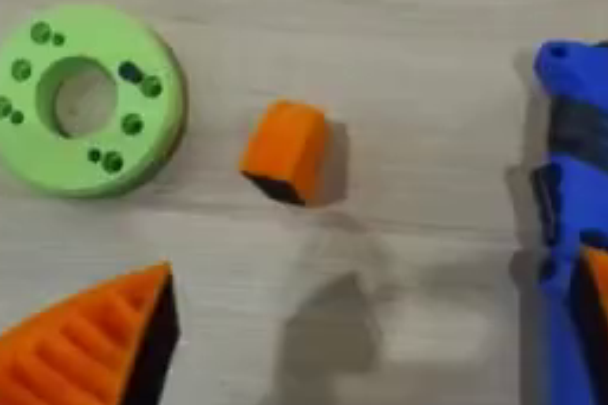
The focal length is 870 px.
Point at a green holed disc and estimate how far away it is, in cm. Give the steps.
Pixel: (76, 34)
Edge pixels: (82, 5), (82, 195)
Span in the image = 195 - 5 = 190 px
Actual span: about 8.7 cm
Depth = focal length * actual span / span in the image = 870 * 8.7 / 190 = 39.8 cm
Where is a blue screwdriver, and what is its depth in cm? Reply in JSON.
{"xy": [597, 176], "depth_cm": 36.3}
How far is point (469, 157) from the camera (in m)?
0.403
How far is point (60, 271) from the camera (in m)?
0.406
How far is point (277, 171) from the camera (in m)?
0.316
